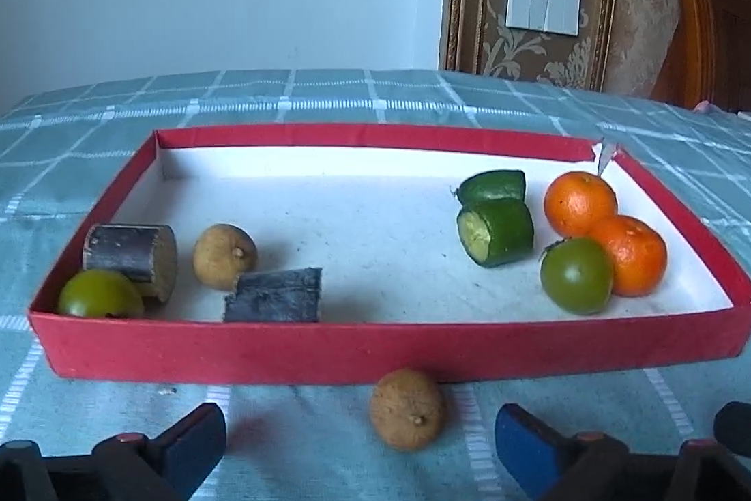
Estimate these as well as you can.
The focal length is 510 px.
Prompt: Would a ruler show the round brown longan as wider than 10 millimetres?
Response: Yes

Prompt: dist the red shallow cardboard tray at (391, 350) to the round brown longan at (406, 408)?
Response: Approximately 23 millimetres

Prompt: What's the distance from my viewpoint to the green checked tablecloth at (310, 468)?
Response: Approximately 157 millimetres

